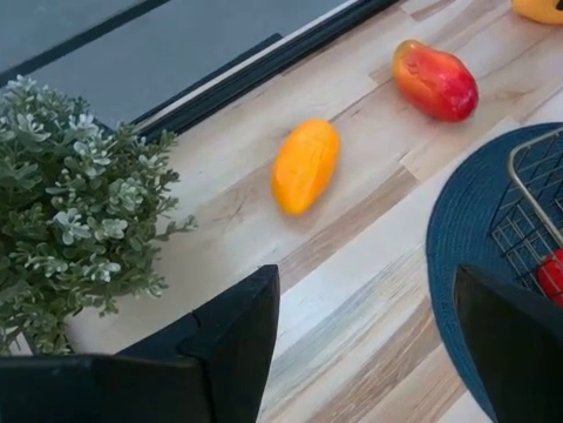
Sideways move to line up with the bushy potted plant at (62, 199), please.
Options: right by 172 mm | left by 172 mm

left by 172 mm

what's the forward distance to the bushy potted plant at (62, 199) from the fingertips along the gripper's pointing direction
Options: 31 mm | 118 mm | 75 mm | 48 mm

118 mm

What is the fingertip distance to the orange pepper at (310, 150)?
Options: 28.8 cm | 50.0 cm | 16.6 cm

28.8 cm

